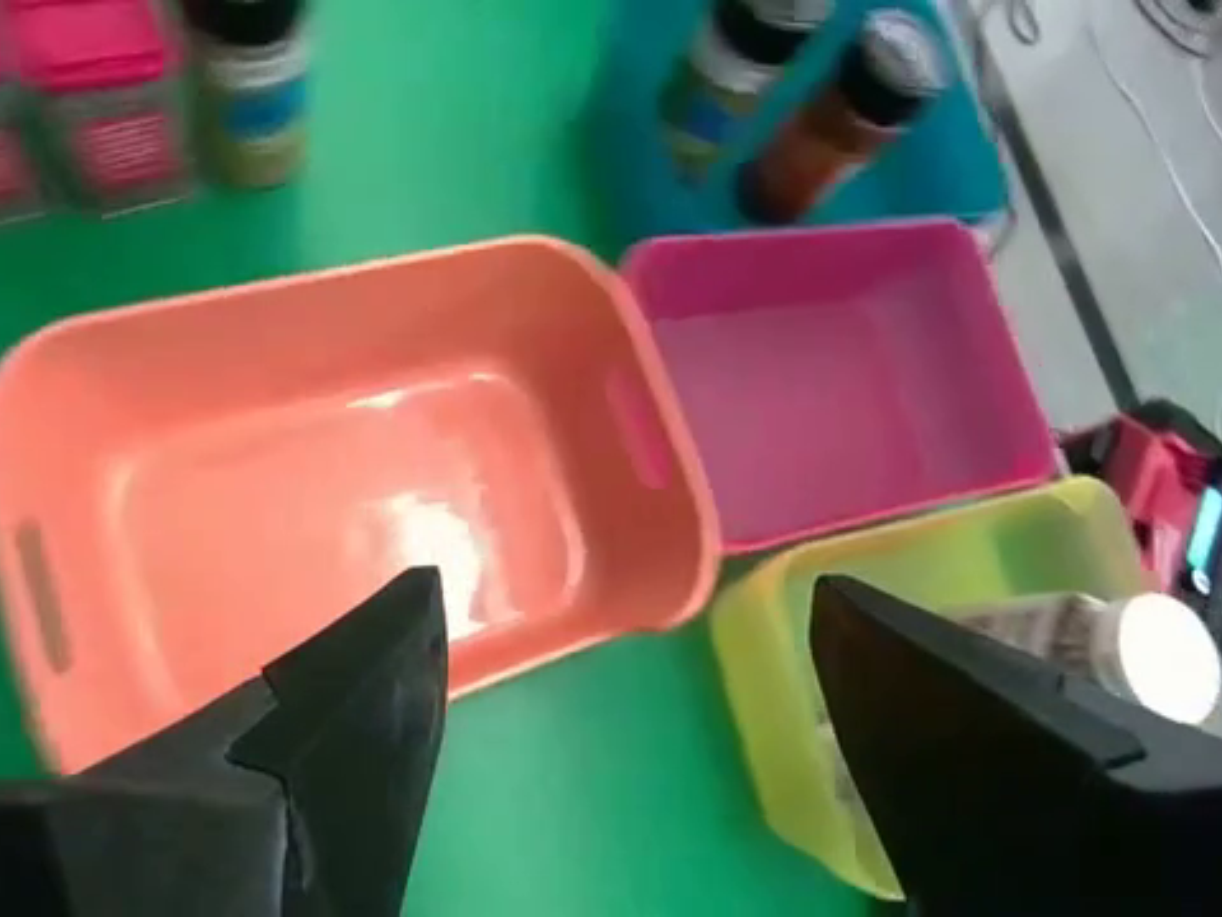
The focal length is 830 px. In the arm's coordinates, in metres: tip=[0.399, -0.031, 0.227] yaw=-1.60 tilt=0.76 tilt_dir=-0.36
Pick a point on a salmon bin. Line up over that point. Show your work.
Salmon bin: at (322, 510)
Going straight down, the gripper lands at: (406, 707)
Error right in the image ≈ -0.038 m
Error up in the image ≈ 0.072 m
Image right, in the arm's axes = (cos(yaw), sin(yaw)) = (cos(-1.60), sin(-1.60)) = (-0.029, -1.000)
Image up, in the arm's axes = (-sin(yaw), cos(yaw)) = (1.000, -0.029)
Move = error right × image right + error up × image up = -0.038 × (-0.029, -1.000) + 0.072 × (1.000, -0.029) = (0.073, 0.036) m
Target = tip + move = (0.399, -0.031) + (0.073, 0.036) = (0.472, 0.005) m
Distance to move = √(0.073² + 0.036²) = 0.081 m
Lined up before moving (within 0.02 m)? 0.081 ≥ 0.02, so no
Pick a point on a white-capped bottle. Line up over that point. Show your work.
White-capped bottle: at (1123, 650)
Going straight down, the gripper lands at: (406, 707)
Error right in the image ≈ 0.235 m
Error up in the image ≈ 0.016 m
Image right, in the arm's axes = (cos(yaw), sin(yaw)) = (cos(-1.60), sin(-1.60)) = (-0.029, -1.000)
Image up, in the arm's axes = (-sin(yaw), cos(yaw)) = (1.000, -0.029)
Move = error right × image right + error up × image up = 0.235 × (-0.029, -1.000) + 0.016 × (1.000, -0.029) = (0.009, -0.235) m
Target = tip + move = (0.399, -0.031) + (0.009, -0.235) = (0.408, -0.266) m
Distance to move = √(0.009² + (-0.235)²) = 0.235 m
Lined up before moving (within 0.02 m)? 0.235 ≥ 0.02, so no
